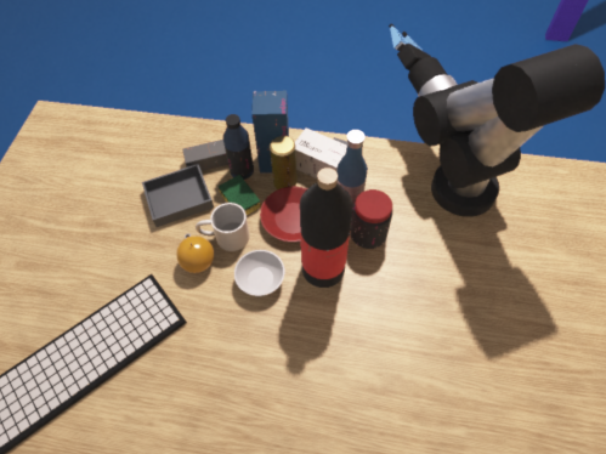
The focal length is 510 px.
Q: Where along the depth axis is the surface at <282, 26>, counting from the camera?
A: About 265.1 cm.
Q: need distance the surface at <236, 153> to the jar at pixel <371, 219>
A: Somewhere around 32.5 cm.
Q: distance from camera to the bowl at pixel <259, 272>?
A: Maybe 103.0 cm.
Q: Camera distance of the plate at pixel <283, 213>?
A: Somewhere near 110.4 cm.
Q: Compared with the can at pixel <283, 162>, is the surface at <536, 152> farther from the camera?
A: yes
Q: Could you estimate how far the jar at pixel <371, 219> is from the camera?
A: It's 96.4 cm away.
